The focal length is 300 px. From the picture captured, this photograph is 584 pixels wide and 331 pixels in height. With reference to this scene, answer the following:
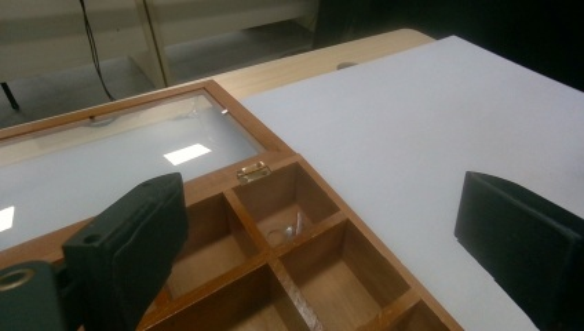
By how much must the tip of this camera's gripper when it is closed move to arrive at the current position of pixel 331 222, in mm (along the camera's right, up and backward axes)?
(17, -31, -88)

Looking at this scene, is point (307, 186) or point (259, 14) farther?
point (259, 14)

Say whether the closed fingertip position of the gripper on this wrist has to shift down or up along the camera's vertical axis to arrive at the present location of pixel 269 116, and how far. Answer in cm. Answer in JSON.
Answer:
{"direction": "up", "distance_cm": 6.6}

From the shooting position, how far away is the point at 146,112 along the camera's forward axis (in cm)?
33.1

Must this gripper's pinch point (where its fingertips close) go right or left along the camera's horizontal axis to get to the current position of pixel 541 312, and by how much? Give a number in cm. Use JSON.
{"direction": "right", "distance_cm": 4.6}

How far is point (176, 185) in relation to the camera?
0.277ft

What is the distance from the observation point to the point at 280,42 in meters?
2.00

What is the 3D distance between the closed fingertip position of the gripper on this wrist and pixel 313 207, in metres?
0.13

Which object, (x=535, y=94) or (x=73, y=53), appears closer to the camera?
(x=535, y=94)

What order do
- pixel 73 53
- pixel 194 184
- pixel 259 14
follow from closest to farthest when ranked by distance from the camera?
1. pixel 194 184
2. pixel 73 53
3. pixel 259 14

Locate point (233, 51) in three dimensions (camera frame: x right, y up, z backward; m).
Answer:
(-0.367, 0.711, -1.862)

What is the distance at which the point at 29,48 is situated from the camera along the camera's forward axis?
1.05m

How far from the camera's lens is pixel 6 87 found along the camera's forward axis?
144.4cm

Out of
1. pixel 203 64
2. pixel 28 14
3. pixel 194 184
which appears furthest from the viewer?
pixel 203 64

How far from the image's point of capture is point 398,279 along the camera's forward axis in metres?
0.18

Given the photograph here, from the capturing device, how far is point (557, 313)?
6.3 cm

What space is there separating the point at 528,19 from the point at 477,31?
0.319ft

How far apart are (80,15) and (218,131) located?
3.728 ft

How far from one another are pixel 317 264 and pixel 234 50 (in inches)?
73.60

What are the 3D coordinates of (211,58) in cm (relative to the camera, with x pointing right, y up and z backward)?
(-48.3, 63.9, -178.0)

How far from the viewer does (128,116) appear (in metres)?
0.32

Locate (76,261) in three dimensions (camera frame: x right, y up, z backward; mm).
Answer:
(-41, -18, -57)

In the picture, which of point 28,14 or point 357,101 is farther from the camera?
point 28,14

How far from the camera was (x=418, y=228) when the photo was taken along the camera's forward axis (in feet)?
0.87

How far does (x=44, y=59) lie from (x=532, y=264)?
1.47 m

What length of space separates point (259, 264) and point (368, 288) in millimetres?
91

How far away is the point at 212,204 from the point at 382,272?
0.12m
